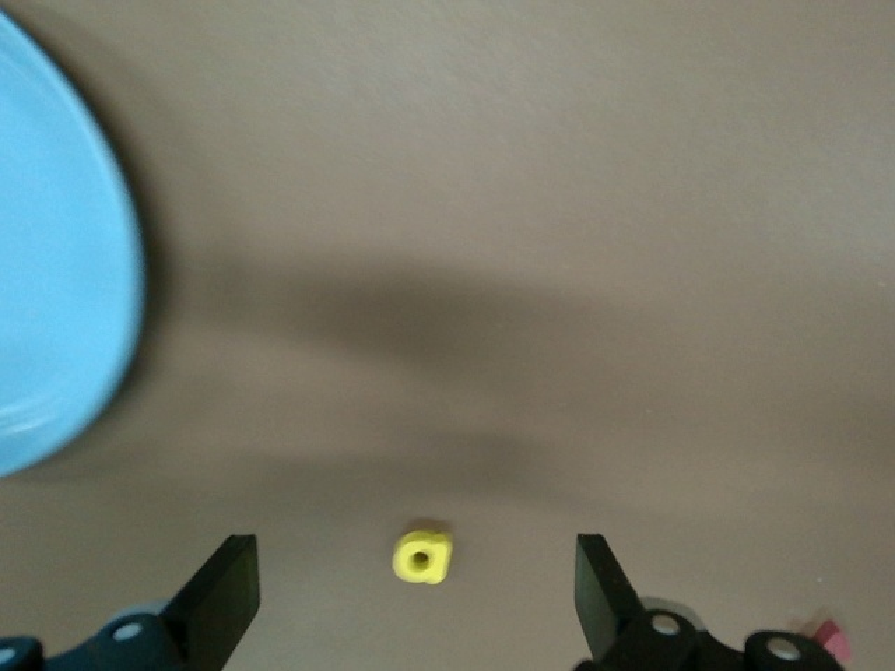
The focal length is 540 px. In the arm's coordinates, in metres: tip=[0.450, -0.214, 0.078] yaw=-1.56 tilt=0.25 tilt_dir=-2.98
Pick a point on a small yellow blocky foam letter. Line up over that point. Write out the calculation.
Small yellow blocky foam letter: at (421, 559)
Where the gripper would land: (420, 416)
Gap right in the picture ≈ -0.003 m
Gap up in the picture ≈ -0.078 m
Picture right, in the arm's axes = (cos(yaw), sin(yaw)) = (cos(-1.56), sin(-1.56)) = (0.011, -1.000)
Picture up, in the arm's axes = (-sin(yaw), cos(yaw)) = (1.000, 0.011)
Move = gap right * picture right + gap up * picture up = -0.003 * (0.011, -1.000) + (-0.078) * (1.000, 0.011) = (-0.078, 0.002) m
Target = tip + move = (0.450, -0.214) + (-0.078, 0.002) = (0.372, -0.212) m
Length of the move = sqrt((-0.078)^2 + 0.002^2) = 0.078 m
Lined up already (within 0.02 m)? 0.078 >= 0.02, so no
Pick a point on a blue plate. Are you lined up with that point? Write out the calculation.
Blue plate: at (70, 236)
Where the gripper would land: (420, 416)
Gap right in the picture ≈ -0.133 m
Gap up in the picture ≈ 0.084 m
Picture right, in the arm's axes = (cos(yaw), sin(yaw)) = (cos(-1.56), sin(-1.56)) = (0.011, -1.000)
Picture up, in the arm's axes = (-sin(yaw), cos(yaw)) = (1.000, 0.011)
Move = gap right * picture right + gap up * picture up = -0.133 * (0.011, -1.000) + 0.084 * (1.000, 0.011) = (0.083, 0.134) m
Target = tip + move = (0.450, -0.214) + (0.083, 0.134) = (0.533, -0.080) m
Length of the move = sqrt(0.083^2 + 0.134^2) = 0.158 m
Lined up (within 0.02 m)? 0.158 >= 0.02, so no
